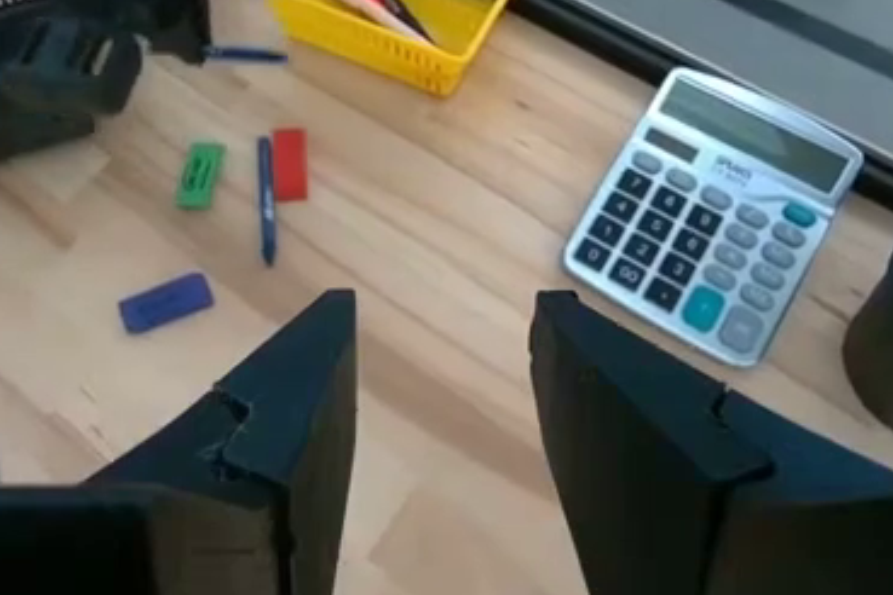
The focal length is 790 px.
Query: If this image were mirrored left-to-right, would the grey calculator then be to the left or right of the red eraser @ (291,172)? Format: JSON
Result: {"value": "left"}
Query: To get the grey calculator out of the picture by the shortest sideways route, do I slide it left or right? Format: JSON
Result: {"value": "right"}
